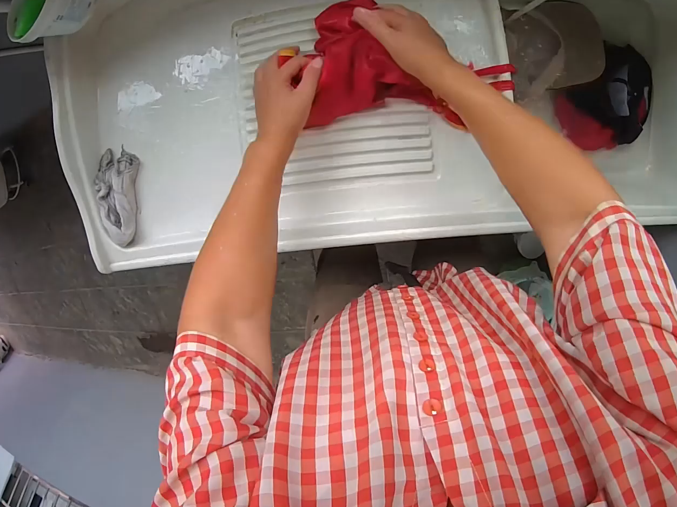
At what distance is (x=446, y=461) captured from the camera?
163 mm

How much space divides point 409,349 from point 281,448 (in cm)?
12.3

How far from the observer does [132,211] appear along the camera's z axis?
46.9 centimetres

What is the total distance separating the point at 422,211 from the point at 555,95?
39.6 centimetres

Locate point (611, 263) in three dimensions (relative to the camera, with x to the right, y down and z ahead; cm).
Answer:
(18.2, 0.4, 16.7)

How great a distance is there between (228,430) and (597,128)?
0.75m

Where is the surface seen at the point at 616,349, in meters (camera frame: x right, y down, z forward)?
(0.163, 0.055, 0.138)

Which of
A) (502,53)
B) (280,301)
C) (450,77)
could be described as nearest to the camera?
(450,77)

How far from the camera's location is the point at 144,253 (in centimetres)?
49.1

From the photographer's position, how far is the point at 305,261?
1367 millimetres

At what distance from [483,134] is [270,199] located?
0.731 ft

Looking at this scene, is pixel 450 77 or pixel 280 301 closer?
pixel 450 77

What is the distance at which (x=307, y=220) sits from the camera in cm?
45.8

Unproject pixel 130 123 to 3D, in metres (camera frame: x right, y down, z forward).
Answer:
(-0.349, -0.220, 0.443)

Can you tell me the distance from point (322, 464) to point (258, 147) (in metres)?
0.30

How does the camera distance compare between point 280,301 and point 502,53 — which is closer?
point 502,53

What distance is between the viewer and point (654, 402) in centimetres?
10.3

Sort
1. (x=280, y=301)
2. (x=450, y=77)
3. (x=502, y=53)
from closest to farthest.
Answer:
(x=450, y=77), (x=502, y=53), (x=280, y=301)

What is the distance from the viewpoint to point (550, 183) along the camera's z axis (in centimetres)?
23.7

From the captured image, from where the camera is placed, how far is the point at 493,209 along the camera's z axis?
437 mm

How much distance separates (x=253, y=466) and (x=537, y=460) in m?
0.17

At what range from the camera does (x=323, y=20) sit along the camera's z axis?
0.36 metres
